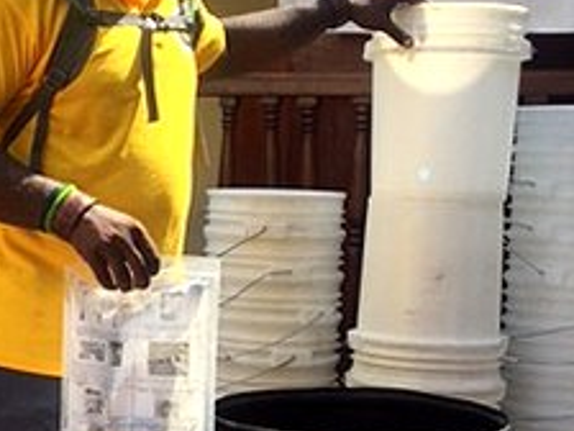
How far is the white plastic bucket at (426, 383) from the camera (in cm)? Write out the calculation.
Edge pixels: (345, 377), (504, 387)
Actual span: about 36.1 cm
Apparent span = sqrt((504 - 345)^2 + (387 - 377)^2) = 159 px
Focal length: about 1360 px
Distance from the camera = focal length * actual span / apparent span = 1360 * 36.1 / 159 = 308.8 cm
